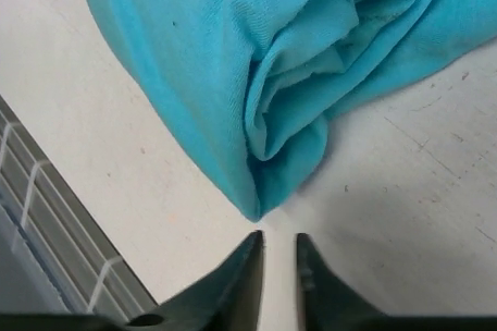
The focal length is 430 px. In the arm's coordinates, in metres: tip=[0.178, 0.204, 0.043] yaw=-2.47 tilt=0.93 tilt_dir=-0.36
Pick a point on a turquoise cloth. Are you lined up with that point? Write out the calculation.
Turquoise cloth: at (255, 34)
Spot straight below the gripper: (326, 228)
Offset right in the image ~ 0.020 m, ignoring height (the point only appears left of the landing spot because of the viewpoint)
Offset up in the image ~ 0.061 m
Image right, in the arm's axes = (cos(yaw), sin(yaw)) = (cos(-2.47), sin(-2.47)) = (-0.783, -0.622)
Image up, in the arm's axes = (-sin(yaw), cos(yaw)) = (0.622, -0.783)
Move = offset right * image right + offset up * image up = 0.020 * (-0.783, -0.622) + 0.061 * (0.622, -0.783) = (0.022, -0.060) m
Goal = tip + move = (0.178, 0.204) + (0.022, -0.060) = (0.200, 0.144) m
Length of the move = sqrt(0.022**2 + (-0.060)**2) = 0.064 m
Lined up (within 0.02 m)? 0.064 >= 0.02, so no
